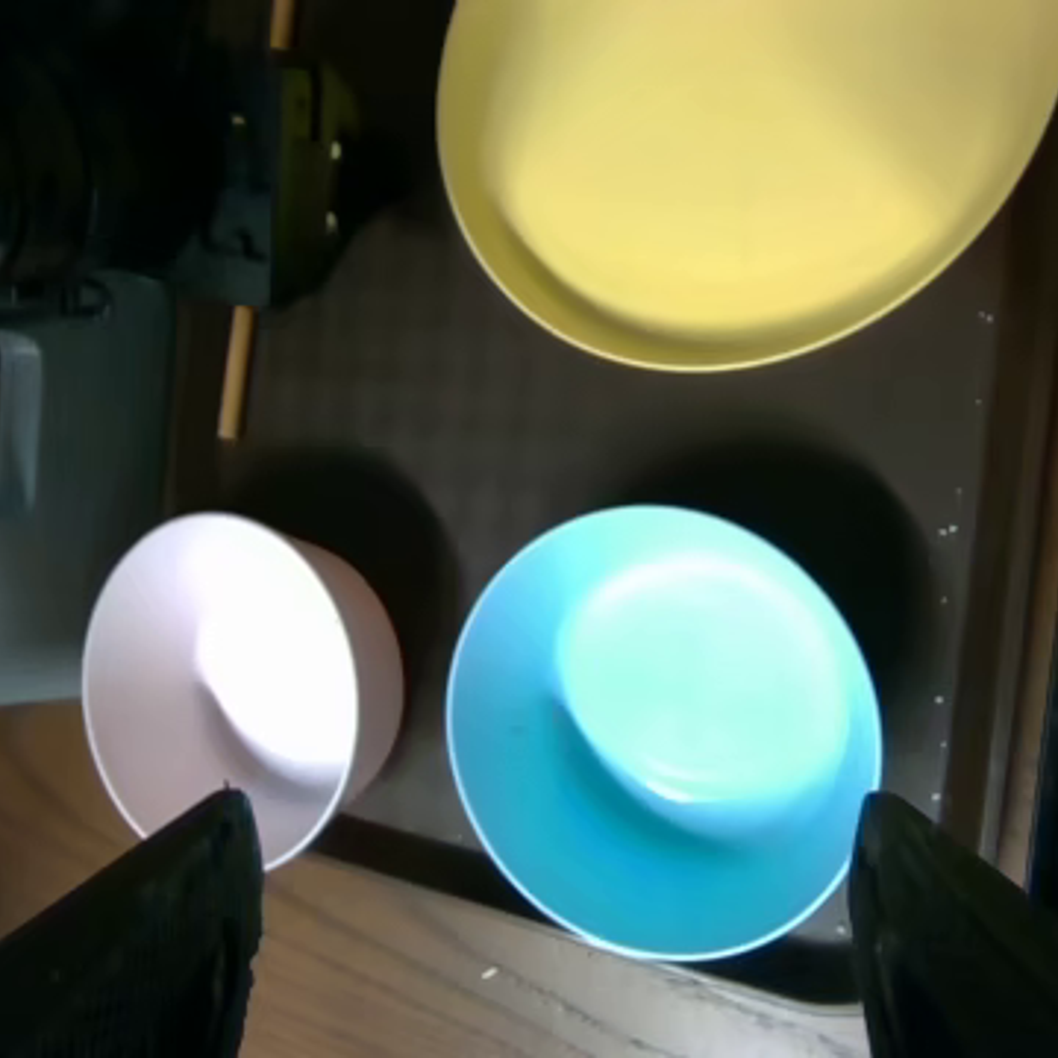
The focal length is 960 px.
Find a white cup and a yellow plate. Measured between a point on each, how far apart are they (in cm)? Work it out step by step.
White cup: at (242, 659), depth ~ 36.2 cm
Yellow plate: at (733, 163), depth ~ 28.8 cm
Difference in the image plane ~ 23.5 cm
Depth difference = 36.2 - 28.8 = 7.4 cm
Distance = sqrt(difference in the image plane**2 + depth difference**2) = sqrt(23.5**2 + 7.4**2) = 24.6 cm
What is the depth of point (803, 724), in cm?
27.3
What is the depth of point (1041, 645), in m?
0.254
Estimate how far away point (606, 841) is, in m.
0.284
